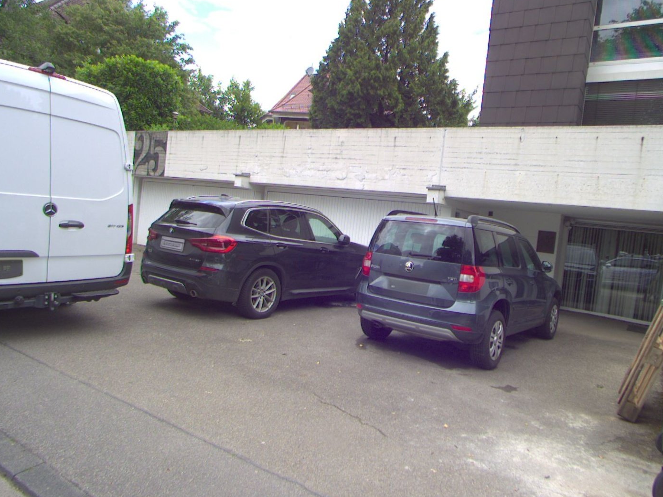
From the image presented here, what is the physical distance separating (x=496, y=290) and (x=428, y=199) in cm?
506

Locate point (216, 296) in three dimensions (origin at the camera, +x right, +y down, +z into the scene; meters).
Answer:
(-1.47, 0.59, 6.23)

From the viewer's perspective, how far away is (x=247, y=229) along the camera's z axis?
258 inches

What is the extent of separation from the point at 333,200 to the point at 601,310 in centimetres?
659

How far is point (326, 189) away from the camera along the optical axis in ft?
37.1

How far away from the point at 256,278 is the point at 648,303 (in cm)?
832

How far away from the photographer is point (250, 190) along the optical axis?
1313cm

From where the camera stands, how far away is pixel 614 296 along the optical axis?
389 inches

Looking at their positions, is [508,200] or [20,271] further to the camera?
[508,200]

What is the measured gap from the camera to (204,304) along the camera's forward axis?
7464mm

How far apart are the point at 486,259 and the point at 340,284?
11.9 feet

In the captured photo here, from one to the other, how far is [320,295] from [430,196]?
2.97 metres

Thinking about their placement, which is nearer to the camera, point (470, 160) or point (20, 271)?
point (20, 271)

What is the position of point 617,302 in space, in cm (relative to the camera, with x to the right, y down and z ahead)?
(630, 115, 988)

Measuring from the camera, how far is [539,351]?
20.9 ft

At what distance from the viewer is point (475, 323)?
490 cm

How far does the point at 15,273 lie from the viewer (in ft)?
15.7

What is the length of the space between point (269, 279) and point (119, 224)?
2.11 metres

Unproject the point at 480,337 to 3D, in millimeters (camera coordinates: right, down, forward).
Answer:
(1617, 927, 4990)

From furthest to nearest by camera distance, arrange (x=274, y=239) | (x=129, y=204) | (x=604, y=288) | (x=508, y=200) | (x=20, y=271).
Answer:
(x=604, y=288) > (x=508, y=200) > (x=274, y=239) > (x=129, y=204) > (x=20, y=271)

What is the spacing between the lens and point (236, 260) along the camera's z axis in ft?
20.8

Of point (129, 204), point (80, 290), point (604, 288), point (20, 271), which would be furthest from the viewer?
point (604, 288)

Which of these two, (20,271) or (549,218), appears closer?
(20,271)
